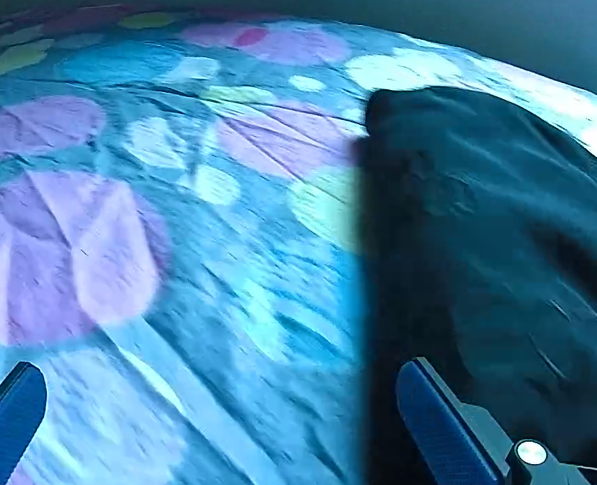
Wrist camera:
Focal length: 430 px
Q: 10 inches — is point column 104, row 415 closer than that to the camera?
(A) Yes
(B) No
A: A
Q: So how far away from us is point column 238, row 479 in this picture?
(A) 6.5 inches
(B) 4.1 inches
(C) 2.6 inches
(D) 10.2 inches
A: A
Q: Given 30 inches, is point column 267, row 122 nearer the camera than that?
(A) Yes
(B) No
A: A
Q: Need the farther of point column 131, row 116 and point column 447, row 118 from the camera.
(A) point column 131, row 116
(B) point column 447, row 118
A: A
Q: Depth to point column 36, row 19, please.
(A) 26.7 inches
(B) 55.4 inches
A: A
Q: distance from camera to point column 459, row 100?
(A) 24.6 inches
(B) 12.2 inches
(C) 49.8 inches
A: B
